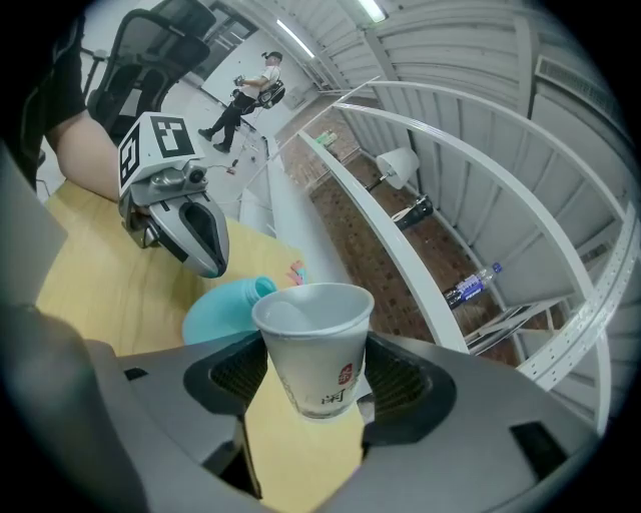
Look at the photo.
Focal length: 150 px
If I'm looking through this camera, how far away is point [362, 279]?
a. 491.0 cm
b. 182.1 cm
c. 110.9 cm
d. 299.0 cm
c
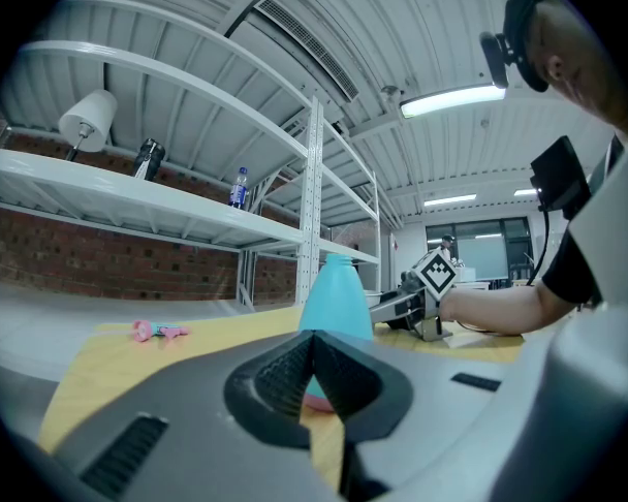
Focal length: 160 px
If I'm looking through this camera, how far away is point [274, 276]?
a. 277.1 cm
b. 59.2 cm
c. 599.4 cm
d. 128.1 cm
d
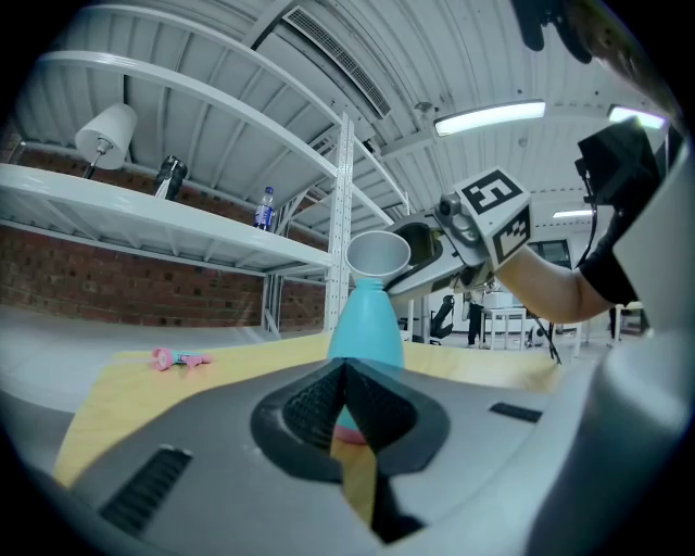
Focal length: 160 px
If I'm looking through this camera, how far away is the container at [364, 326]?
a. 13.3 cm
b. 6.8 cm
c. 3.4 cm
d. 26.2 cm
a
